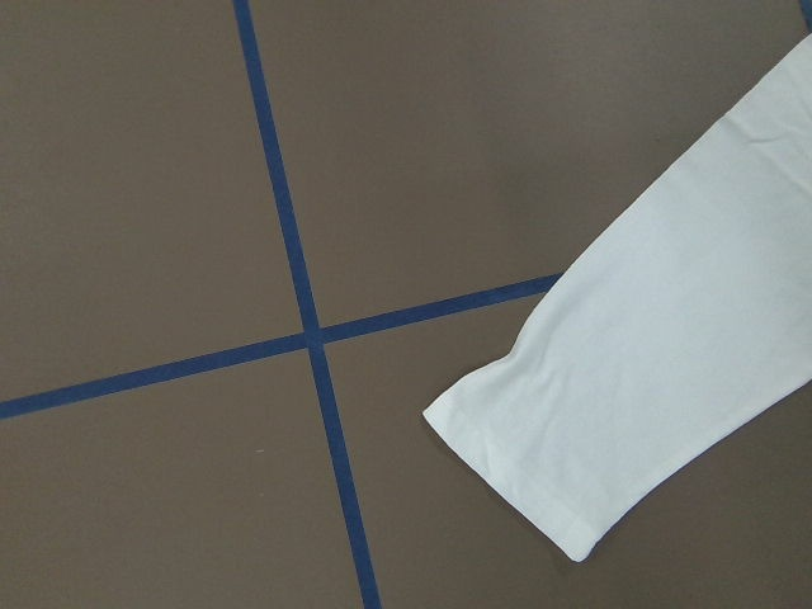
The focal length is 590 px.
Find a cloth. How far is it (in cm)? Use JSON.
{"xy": [673, 335], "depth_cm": 38.6}
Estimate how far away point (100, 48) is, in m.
0.379
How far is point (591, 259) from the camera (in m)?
0.388
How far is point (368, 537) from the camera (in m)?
0.355
